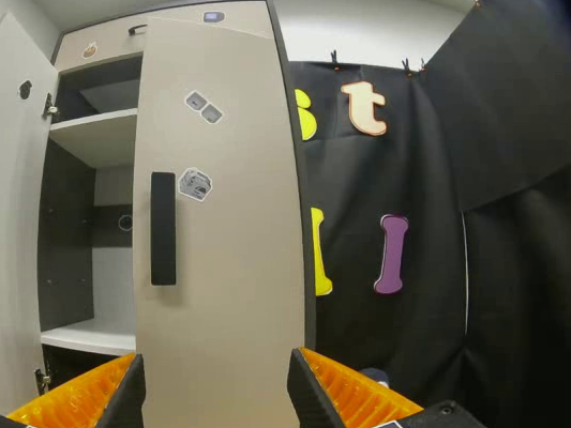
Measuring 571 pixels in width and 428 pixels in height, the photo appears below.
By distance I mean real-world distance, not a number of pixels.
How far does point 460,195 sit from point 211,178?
1112 millimetres

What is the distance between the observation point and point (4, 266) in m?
0.364

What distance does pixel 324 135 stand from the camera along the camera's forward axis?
1165 millimetres

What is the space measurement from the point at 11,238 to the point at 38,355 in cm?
26.0

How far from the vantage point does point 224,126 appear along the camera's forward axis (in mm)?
420

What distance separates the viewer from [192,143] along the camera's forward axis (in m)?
0.388

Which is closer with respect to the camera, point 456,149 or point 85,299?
point 85,299

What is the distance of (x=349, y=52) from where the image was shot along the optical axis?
1.285 metres

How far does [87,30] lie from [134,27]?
15.1 cm

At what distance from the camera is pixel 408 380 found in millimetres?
1032

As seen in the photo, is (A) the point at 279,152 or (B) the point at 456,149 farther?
(B) the point at 456,149

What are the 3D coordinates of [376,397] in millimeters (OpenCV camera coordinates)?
(40, 75, 99)

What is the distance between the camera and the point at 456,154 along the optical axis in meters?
1.148

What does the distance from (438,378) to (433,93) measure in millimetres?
1337

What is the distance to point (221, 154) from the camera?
408 mm

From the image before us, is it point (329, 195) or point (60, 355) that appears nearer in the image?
point (60, 355)

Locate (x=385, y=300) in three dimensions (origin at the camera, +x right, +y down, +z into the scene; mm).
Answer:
(374, 332, 1086)

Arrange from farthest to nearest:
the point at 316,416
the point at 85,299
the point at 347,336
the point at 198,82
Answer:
1. the point at 347,336
2. the point at 85,299
3. the point at 198,82
4. the point at 316,416

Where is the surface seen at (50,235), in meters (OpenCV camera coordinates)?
(-0.474, 0.042, 0.537)

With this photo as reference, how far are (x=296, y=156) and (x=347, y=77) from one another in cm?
97.6

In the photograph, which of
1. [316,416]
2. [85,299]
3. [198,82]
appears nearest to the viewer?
[316,416]

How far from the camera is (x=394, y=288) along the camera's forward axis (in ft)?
3.590

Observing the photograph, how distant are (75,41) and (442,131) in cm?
134.9
